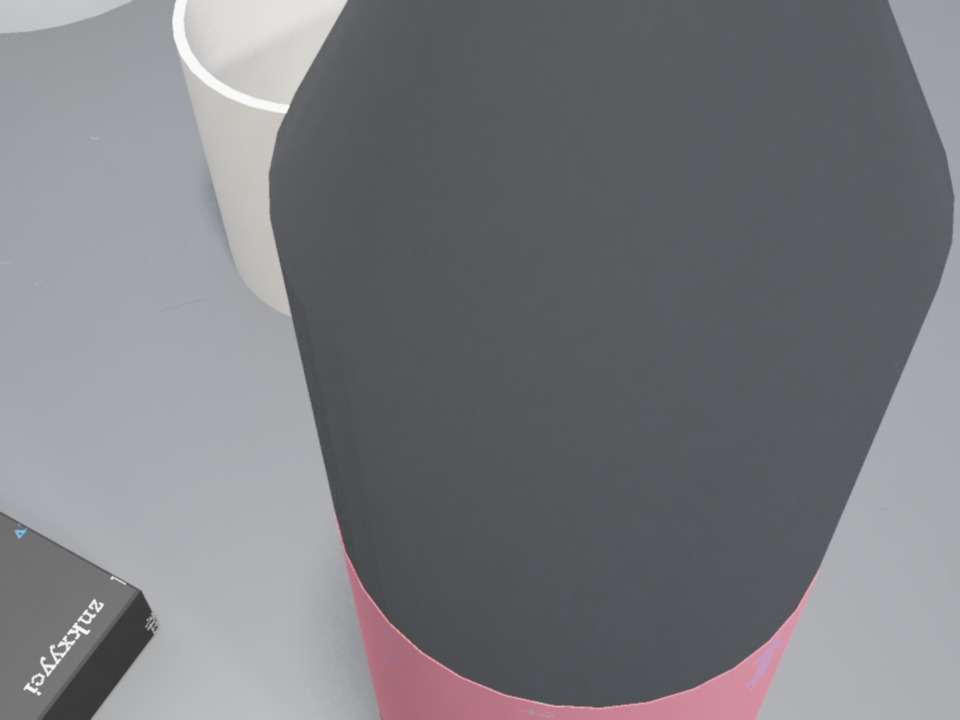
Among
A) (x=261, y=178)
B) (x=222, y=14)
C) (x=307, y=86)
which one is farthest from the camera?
(x=222, y=14)

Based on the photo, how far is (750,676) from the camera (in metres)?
0.225

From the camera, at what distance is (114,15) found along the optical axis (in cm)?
54.3

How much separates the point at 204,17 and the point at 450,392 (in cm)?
29.7

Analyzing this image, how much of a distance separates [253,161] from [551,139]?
0.889ft

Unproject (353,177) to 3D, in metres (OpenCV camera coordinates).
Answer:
(-0.014, -0.021, 0.149)

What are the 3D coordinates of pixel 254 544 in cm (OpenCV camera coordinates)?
(-6.8, 5.6, 40.1)

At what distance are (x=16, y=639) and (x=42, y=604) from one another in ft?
0.037

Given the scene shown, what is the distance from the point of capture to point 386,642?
0.230m

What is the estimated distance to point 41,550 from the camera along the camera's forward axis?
372mm

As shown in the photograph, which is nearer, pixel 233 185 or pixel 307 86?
pixel 307 86

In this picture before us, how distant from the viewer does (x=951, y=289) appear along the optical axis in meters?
0.453

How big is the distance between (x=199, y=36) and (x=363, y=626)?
0.759 feet

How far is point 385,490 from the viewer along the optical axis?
0.177m

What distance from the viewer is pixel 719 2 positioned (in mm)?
125

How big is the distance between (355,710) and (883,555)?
162mm

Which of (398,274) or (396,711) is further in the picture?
(396,711)

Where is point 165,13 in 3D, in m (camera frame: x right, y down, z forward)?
(-0.129, -0.142, 0.543)

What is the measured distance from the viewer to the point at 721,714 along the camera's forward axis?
232mm

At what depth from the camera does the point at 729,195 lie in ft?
0.441

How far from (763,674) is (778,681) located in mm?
147

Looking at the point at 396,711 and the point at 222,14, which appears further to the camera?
the point at 222,14

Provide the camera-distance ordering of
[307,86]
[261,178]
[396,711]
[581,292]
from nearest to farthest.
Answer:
[581,292] → [307,86] → [396,711] → [261,178]
